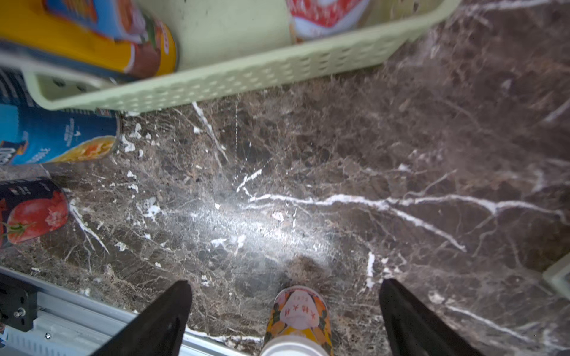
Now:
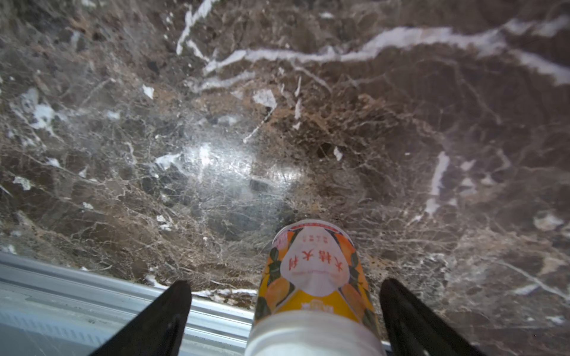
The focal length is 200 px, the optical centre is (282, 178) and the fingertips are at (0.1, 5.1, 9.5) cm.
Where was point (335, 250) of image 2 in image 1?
[311, 306]
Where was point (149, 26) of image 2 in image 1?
[225, 179]
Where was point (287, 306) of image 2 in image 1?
[283, 333]
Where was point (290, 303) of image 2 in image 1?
[284, 332]
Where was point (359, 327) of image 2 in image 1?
[319, 347]
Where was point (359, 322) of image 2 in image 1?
[319, 347]
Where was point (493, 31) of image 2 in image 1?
[382, 200]
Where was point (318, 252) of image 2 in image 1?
[301, 306]
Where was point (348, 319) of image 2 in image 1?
[313, 344]
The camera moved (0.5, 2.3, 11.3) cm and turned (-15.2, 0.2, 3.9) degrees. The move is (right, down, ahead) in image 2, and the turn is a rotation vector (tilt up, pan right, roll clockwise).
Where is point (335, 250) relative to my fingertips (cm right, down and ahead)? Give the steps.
In image 1: (311, 306)
Lens distortion: small
Without the rotation = (311, 306) rotated by (15.2, -0.2, -3.9) degrees = (313, 239)
Disparity in x = 313 - 335 = -22 px
Pixels from centre = 313 - 282 = 31 px
Depth = (focal length * move right - pixels from centre * move ahead) / disparity = (200 * 0.5 - 31 * 11.3) / (-22) = (100 - 350.3) / (-22) = -250.3 / (-22) = 11.4 cm
Right of the camera ~ 3.0 cm
Down from the camera ~ 3.9 cm
Offset = (right, down, depth) - fingertips = (3.0, 3.9, 11.4) - (0.1, 5.1, 9.5) = (2.9, -1.2, 1.9) cm
Would closing now pinch that exact spot? no
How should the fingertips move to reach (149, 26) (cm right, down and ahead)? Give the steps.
In image 1: (225, 179)
Lens distortion: small, but non-square pixels can throw off triangulation
Depth by eye ~ 10.9 cm
Right of the camera ~ -7.3 cm
Down from the camera ~ -7.7 cm
Offset = (right, down, depth) - fingertips = (-7.3, -7.7, 10.9) - (0.1, 5.1, 9.5) = (-7.4, -12.8, 1.4) cm
Would closing now pinch that exact spot? no
